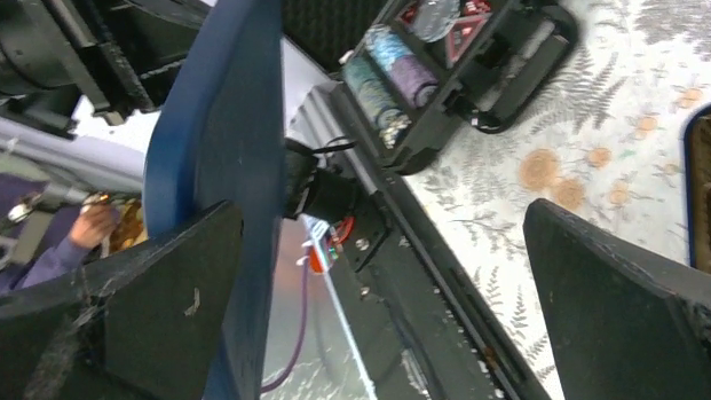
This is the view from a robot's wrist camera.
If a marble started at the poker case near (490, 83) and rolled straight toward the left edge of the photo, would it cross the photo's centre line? yes
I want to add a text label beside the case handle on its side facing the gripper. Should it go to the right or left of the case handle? left
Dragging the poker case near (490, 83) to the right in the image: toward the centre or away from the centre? away from the centre
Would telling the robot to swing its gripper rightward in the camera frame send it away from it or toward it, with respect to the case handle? toward it
